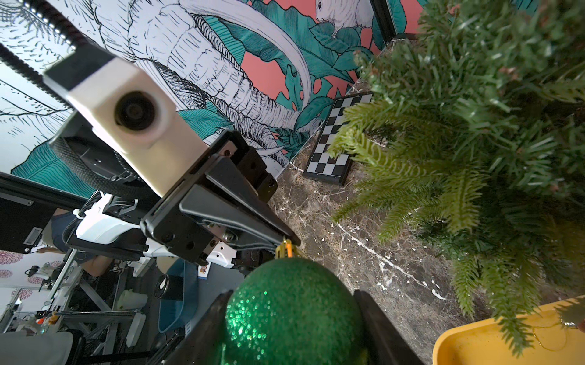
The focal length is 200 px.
The ball located at (x=291, y=312) appears at a camera distance of 0.065 m.
The ball located at (x=291, y=312) and the spot at (x=165, y=136) are 0.112 m apart.
In this image, the spot at (x=494, y=307) is behind the spot at (x=165, y=136) by roughly 0.026 m.
The camera is separated from the spot at (x=129, y=34) by 0.461 m.
Comparing the spot at (x=47, y=37) and the spot at (x=480, y=174), the smaller distance from the camera belongs to the spot at (x=480, y=174).
Of the spot at (x=515, y=233) and the spot at (x=394, y=161), nearest the camera position is the spot at (x=394, y=161).
Measured point to point, the spot at (x=515, y=233) and the spot at (x=494, y=307) are 0.055 m apart.
